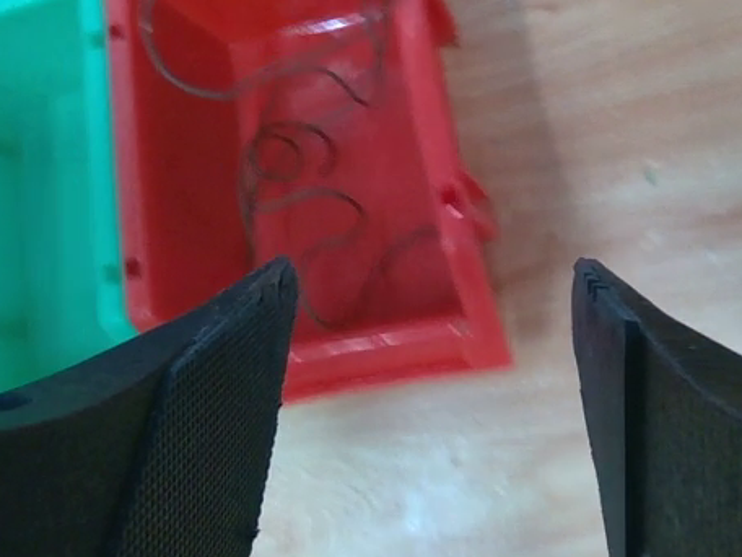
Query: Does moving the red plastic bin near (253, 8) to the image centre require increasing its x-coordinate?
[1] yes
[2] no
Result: 1
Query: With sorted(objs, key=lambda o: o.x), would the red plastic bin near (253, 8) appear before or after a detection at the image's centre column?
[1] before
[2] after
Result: 1
